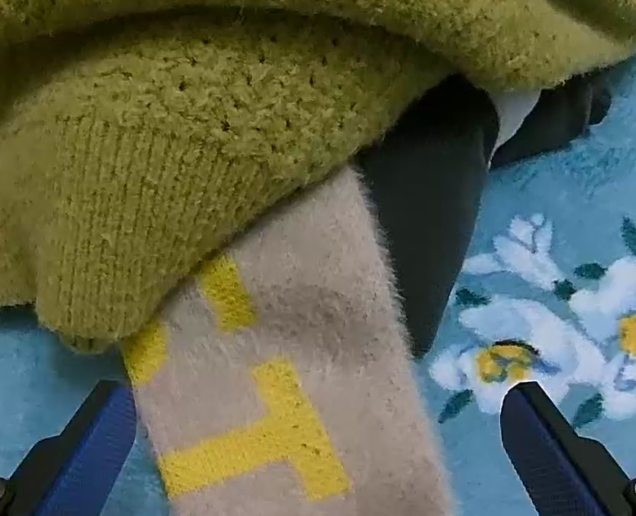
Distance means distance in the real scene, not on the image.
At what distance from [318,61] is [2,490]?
130mm

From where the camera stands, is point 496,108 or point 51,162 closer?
point 51,162

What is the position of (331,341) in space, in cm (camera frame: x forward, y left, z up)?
(15.4, -0.4, -2.6)

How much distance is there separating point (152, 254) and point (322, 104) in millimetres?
65

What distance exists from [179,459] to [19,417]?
0.072m

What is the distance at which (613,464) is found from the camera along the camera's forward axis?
2.93 inches

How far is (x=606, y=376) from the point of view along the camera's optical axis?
0.164 m

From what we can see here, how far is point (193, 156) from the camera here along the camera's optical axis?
0.438 ft

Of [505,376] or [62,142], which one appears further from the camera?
[505,376]

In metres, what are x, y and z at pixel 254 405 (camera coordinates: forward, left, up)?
(0.150, 0.019, -0.046)

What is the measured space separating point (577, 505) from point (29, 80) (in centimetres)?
18.7

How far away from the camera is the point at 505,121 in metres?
0.178

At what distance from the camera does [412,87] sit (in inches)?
5.85

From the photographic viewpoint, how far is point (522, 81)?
15.4 cm

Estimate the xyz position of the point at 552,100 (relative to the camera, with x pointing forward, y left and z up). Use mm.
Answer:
(208, -110, 73)

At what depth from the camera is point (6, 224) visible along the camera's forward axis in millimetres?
154

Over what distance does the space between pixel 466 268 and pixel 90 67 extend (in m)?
0.154

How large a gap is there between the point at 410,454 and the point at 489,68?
12.4cm

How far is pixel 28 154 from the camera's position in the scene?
5.54 inches

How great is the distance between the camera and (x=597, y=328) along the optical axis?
0.175 meters
